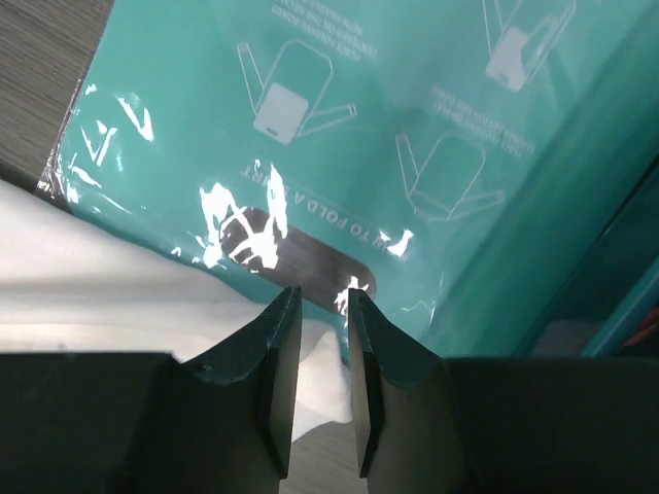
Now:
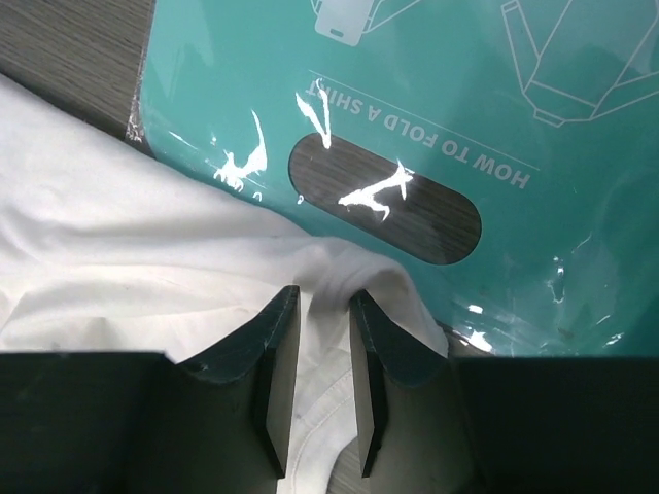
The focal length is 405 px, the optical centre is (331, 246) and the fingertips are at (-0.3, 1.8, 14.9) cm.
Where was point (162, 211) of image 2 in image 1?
[82, 268]
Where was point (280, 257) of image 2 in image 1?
[223, 322]
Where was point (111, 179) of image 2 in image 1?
[24, 234]
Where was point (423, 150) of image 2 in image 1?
[336, 230]
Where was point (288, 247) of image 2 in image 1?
[231, 312]
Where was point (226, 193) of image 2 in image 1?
[156, 254]
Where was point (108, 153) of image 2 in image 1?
[22, 209]
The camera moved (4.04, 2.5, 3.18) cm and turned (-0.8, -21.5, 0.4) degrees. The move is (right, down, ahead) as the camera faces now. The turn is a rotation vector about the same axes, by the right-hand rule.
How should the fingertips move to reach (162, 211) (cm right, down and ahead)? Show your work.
Match in image 1: (82, 268)
Lens distortion: small
Corrected for the turn = (82, 268) rotated by (0.8, 21.5, -0.4) degrees = (259, 261)
Shift in x = 259 − 162 = 97 px
Pixels from centre = 259 − 331 = -72 px
Depth = (focal length × move right − pixels from centre × move ahead) ÷ shift = (405 × 4.04 − (-72) × 3.18) ÷ 97 = (1636.2 − (-228.96)) ÷ 97 = 1865.16 ÷ 97 = 19.2 cm
Right of the camera = (x − centre x) × depth ÷ focal length = (162 − 331) × 19.2 ÷ 405 = -8.0 cm
Down from the camera = (y − centre y) × depth ÷ focal length = (211 − 246) × 19.2 ÷ 405 = -1.7 cm
From the fingertips = (right, down, depth) − fingertips = (-8.0, -1.7, 19.2) − (-0.3, 1.8, 14.9) = (-7.7, -3.5, 4.3) cm
Between the fingers? no
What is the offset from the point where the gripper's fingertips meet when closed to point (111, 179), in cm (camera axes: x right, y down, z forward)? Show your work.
Match in image 1: (24, 234)
Lens distortion: small
Corrected for the turn = (24, 234) rotated by (0.8, 21.5, -0.4) degrees = (217, 232)
Shift in x = 217 − 111 = 106 px
Pixels from centre = 217 − 331 = -114 px
Depth = (focal length × move right − pixels from centre × move ahead) ÷ shift = (405 × 4.04 − (-114) × 3.18) ÷ 106 = (1636.2 − (-362.52)) ÷ 106 = 1998.72 ÷ 106 = 18.9 cm
Right of the camera ≈ -10.4 cm
Down from the camera ≈ -3.2 cm
From the fingertips = (right, down, depth) − fingertips = (-10.4, -3.2, 18.9) − (-0.3, 1.8, 14.9) = (-10.1, -5.0, 4.0) cm
Between the fingers? no
